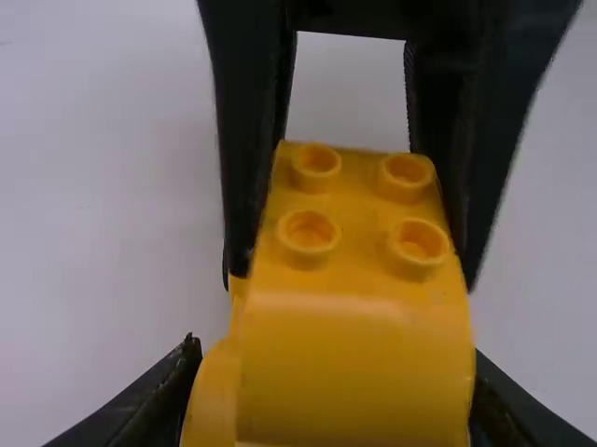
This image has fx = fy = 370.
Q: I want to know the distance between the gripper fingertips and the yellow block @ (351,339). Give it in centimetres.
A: From the fingertips, the distance to the yellow block @ (351,339) comes to 4.5 centimetres.
